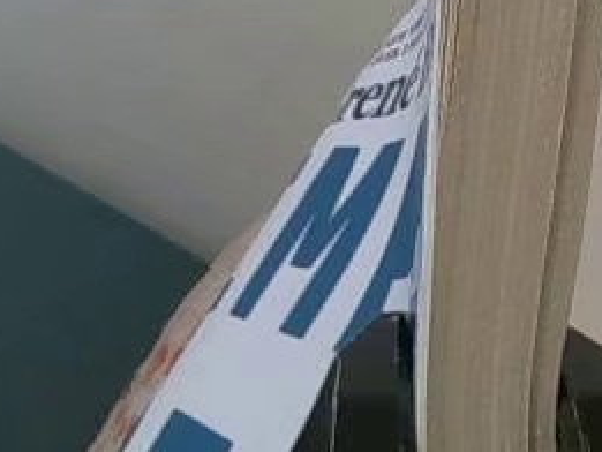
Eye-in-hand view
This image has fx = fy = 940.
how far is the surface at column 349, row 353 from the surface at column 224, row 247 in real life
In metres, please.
1.090
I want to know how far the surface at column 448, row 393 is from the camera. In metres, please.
0.075
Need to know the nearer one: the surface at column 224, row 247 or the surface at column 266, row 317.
surface at column 266, row 317
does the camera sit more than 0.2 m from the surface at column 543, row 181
no
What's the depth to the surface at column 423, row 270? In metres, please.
0.080
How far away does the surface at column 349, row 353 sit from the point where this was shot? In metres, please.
0.089
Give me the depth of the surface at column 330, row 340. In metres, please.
0.145
